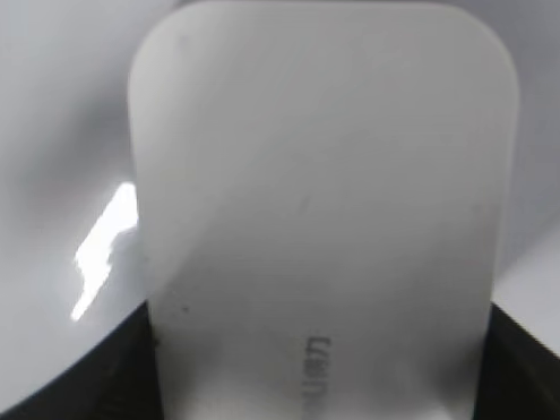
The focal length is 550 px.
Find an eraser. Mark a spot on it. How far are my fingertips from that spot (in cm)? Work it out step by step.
Where the fingertips would meet: pixel (315, 331), depth ≈ 12.1 cm
Eraser: pixel (319, 223), depth ≈ 9.2 cm
Forward = object depth − fingertip depth = 9.2 − 12.1 = -2.9 cm
Right of the fingertips ≈ 0.1 cm
Down from the fingertips ≈ -2.4 cm
Straight-line distance = √(forward² + right² + down²) = √((-2.9)² + 0.1² + (-2.4)²) = 3.8 cm
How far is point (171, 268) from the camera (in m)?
0.096
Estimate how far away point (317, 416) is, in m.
0.106
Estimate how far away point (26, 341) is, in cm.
15.6
